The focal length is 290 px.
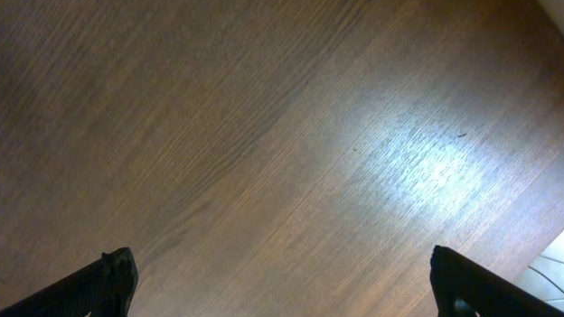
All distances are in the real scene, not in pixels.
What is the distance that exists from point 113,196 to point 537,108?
46.2cm

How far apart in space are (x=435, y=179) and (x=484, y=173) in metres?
0.062

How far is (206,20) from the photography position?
0.260m

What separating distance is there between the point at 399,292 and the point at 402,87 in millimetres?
245

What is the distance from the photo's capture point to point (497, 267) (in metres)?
0.373

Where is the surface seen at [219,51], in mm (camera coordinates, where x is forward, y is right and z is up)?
(267, -58, 98)

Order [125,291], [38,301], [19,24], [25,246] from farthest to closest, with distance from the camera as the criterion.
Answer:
[25,246], [19,24], [125,291], [38,301]

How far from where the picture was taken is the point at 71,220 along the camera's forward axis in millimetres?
284

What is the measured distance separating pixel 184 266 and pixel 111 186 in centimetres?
11.3

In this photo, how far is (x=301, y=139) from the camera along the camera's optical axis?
298 millimetres

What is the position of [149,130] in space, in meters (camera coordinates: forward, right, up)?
(0.275, -0.126, 0.027)

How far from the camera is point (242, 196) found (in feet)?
0.995

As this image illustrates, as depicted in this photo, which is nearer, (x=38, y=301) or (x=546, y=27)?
(x=38, y=301)

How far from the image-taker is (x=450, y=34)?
0.295 m

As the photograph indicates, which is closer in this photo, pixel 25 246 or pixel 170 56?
pixel 170 56

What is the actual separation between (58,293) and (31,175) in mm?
275

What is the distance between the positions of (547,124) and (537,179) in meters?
0.065

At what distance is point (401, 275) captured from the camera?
35.5cm

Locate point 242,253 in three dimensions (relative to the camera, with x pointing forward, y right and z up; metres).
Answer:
(0.319, -0.043, -0.103)

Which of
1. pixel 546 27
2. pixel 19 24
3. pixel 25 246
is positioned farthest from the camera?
pixel 546 27

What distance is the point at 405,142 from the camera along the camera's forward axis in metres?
0.315

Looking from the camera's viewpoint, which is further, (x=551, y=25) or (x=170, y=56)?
(x=551, y=25)

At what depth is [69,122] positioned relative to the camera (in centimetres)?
26.3
